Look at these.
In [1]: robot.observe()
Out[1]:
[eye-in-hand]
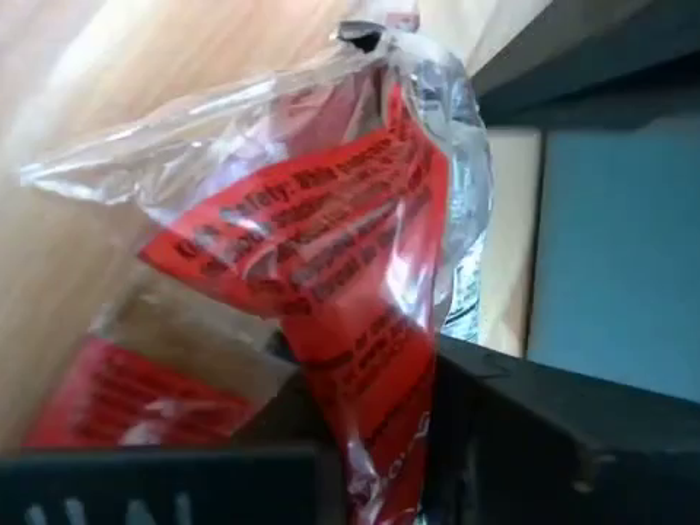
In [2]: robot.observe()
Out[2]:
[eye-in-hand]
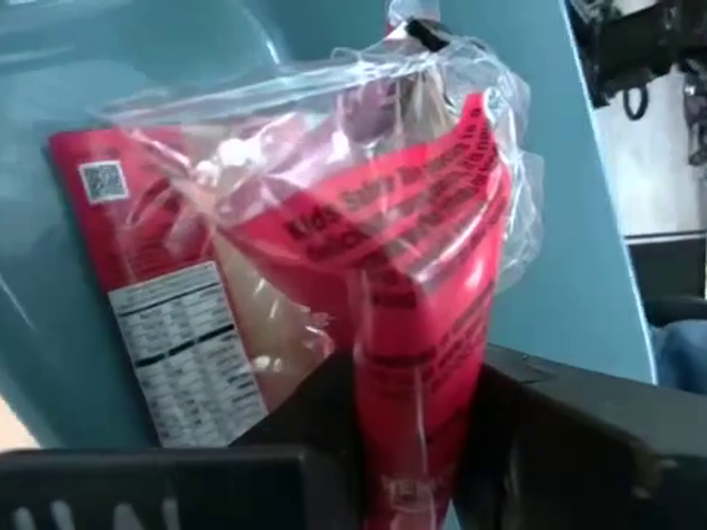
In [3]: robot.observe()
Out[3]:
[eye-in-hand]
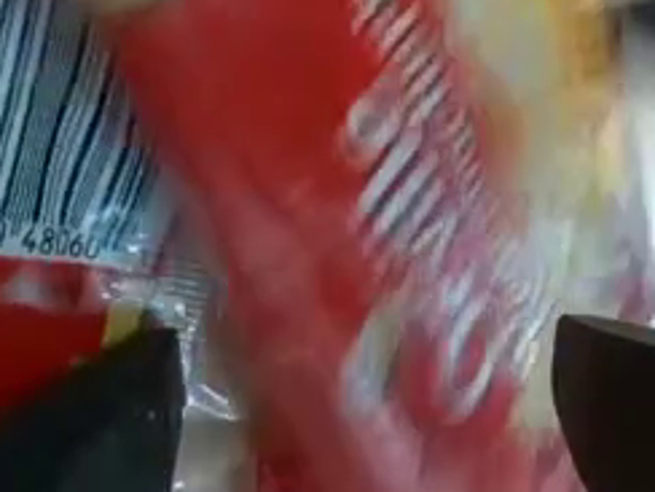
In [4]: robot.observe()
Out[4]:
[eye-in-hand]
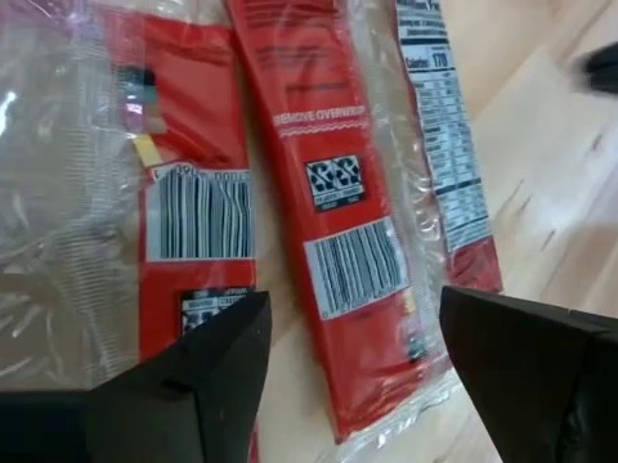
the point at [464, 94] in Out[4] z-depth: 23.2cm
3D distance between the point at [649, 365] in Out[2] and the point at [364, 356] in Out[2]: 16.9cm
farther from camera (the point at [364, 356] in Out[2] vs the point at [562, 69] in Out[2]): The point at [562, 69] in Out[2]
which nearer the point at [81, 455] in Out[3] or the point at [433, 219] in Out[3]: The point at [81, 455] in Out[3]
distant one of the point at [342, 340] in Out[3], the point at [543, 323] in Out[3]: The point at [543, 323] in Out[3]
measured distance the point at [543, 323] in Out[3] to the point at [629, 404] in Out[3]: 5.9cm
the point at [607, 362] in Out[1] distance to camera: 22.1cm
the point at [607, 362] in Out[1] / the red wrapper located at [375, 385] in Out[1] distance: 18.6cm
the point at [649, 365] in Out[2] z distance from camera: 18.9cm
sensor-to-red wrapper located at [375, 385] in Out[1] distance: 7.6cm
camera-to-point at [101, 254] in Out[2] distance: 14.2cm
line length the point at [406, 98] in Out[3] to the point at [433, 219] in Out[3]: 1.8cm
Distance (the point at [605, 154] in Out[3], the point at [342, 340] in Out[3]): 6.7cm
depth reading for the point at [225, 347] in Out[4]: 7.6cm
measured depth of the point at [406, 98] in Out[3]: 11.7cm
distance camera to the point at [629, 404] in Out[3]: 8.6cm
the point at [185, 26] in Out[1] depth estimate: 9.3cm
